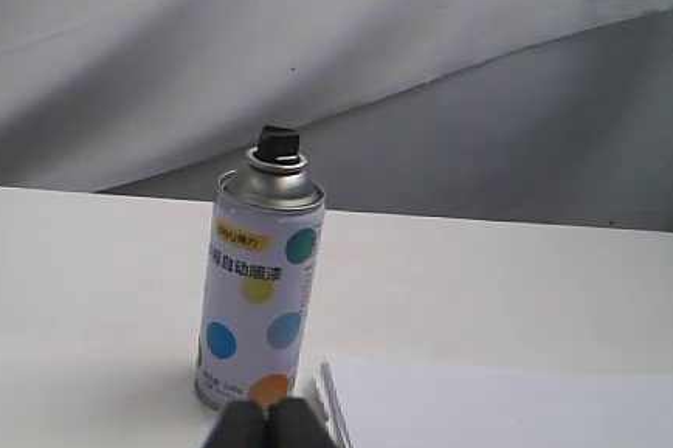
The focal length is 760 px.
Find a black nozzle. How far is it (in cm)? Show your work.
Position in the image: (278, 146)
Edges: (258, 142), (298, 149)
Span in the image = sqrt((298 - 258)^2 + (149 - 142)^2) = 41 px
True span: about 2.0 cm
Distance from the camera = focal length * true span / span in the image = 760 * 2.0 / 41 = 37.1 cm
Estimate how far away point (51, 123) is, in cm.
85.4
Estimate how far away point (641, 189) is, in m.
1.10
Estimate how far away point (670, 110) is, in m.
1.04
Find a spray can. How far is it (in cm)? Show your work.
Position in the image: (267, 222)
Edges: (207, 260), (311, 278)
Span in the image = sqrt((311 - 207)^2 + (278 - 260)^2) = 106 px
True span: about 5.6 cm
Distance from the camera = focal length * true span / span in the image = 760 * 5.6 / 106 = 40.2 cm
